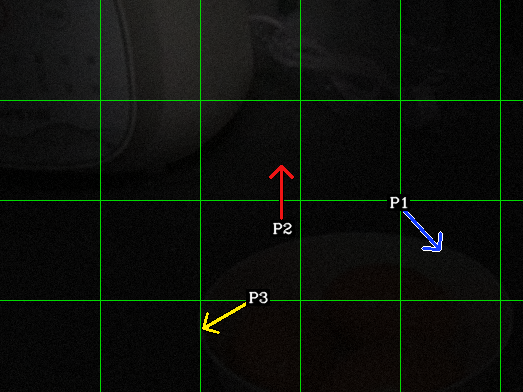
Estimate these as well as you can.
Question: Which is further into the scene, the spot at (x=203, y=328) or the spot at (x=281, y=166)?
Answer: the spot at (x=281, y=166)

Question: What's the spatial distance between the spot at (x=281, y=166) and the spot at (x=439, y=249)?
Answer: 22.9 centimetres

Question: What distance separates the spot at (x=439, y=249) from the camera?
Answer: 33.9 centimetres

